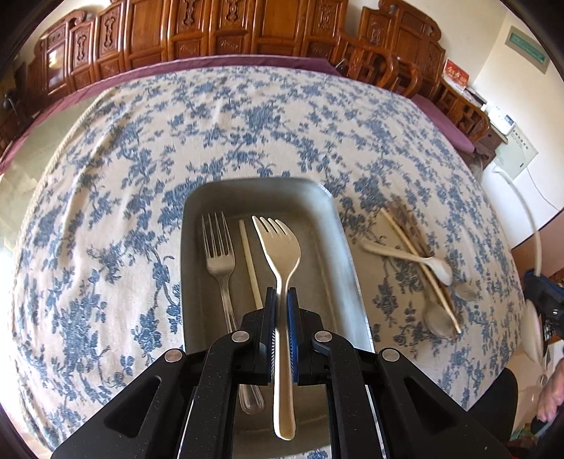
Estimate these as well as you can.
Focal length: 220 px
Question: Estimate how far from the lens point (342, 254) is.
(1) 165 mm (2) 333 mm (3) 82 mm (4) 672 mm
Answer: 1

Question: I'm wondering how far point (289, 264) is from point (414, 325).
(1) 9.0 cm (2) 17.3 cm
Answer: 2

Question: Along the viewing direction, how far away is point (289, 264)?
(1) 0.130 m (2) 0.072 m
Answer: 1

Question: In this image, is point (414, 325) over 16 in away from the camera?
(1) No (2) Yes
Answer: 1

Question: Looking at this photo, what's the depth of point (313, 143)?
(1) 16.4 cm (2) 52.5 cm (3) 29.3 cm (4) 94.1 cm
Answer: 3

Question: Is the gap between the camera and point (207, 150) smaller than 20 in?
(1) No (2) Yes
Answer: 2

